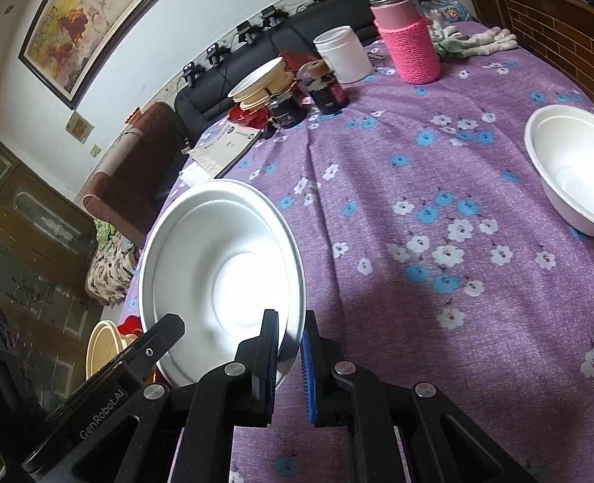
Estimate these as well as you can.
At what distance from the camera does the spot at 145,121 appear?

145.7 centimetres.

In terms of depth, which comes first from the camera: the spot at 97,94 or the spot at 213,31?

The spot at 213,31.

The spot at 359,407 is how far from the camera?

6.0 centimetres.

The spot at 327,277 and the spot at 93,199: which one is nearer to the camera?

The spot at 327,277.

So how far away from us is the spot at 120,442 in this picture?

4.4 centimetres.

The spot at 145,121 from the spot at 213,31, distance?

76.6 centimetres.

